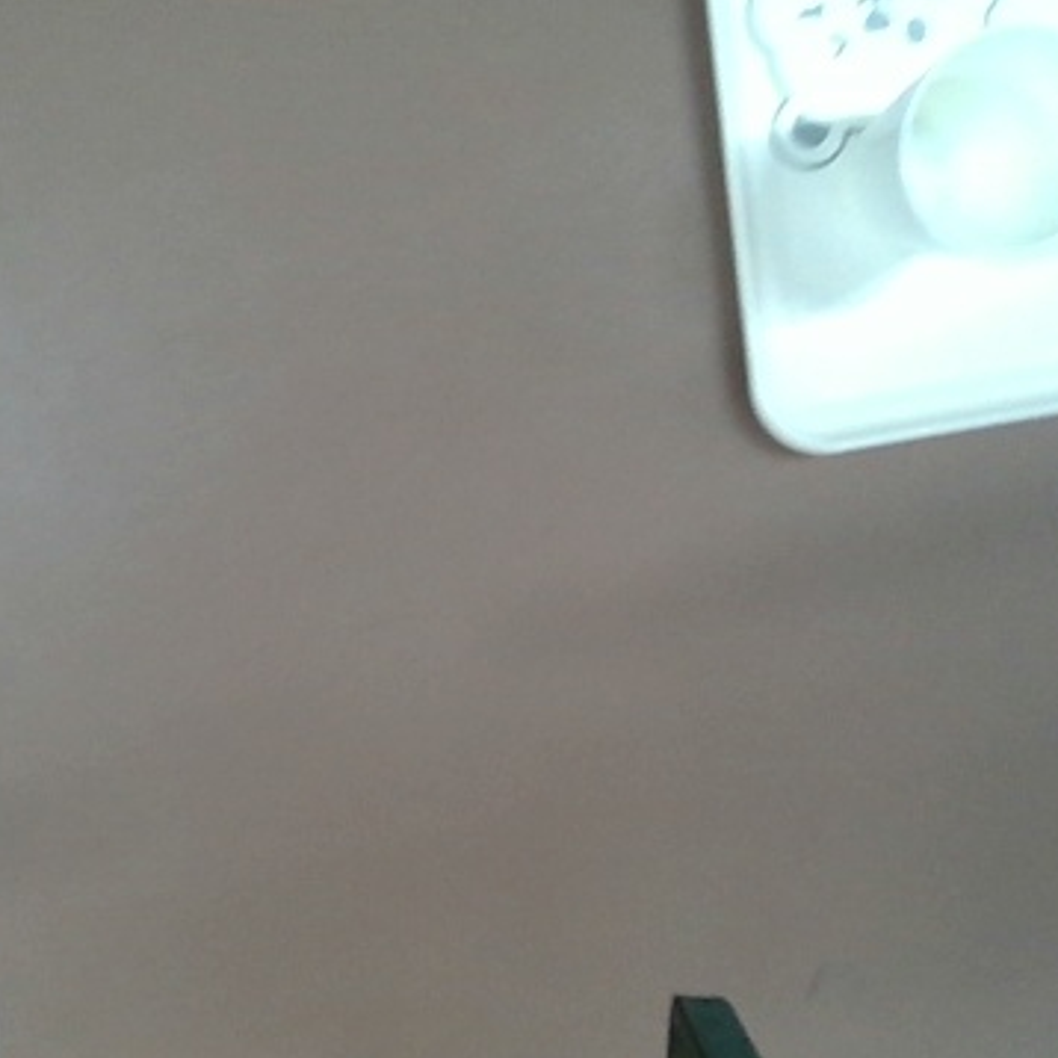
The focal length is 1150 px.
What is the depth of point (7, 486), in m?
0.503
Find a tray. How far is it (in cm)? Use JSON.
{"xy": [834, 317], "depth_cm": 48.5}
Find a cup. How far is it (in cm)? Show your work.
Position in the image: (1009, 140)
Edge pixels: (981, 38), (1031, 241)
Apparent size = sqrt((1031 - 981)^2 + (241 - 38)^2) = 209 px
Actual size: about 8.5 cm
Distance from the camera = focal length * actual size / apparent size = 1150 * 8.5 / 209 = 46.8 cm
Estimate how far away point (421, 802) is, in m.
0.532
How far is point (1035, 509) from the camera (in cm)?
50.4
